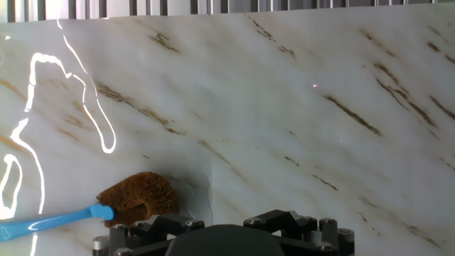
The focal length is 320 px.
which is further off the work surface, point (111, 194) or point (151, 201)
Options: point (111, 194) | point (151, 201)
point (151, 201)
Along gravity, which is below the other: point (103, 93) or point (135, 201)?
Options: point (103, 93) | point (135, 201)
point (103, 93)
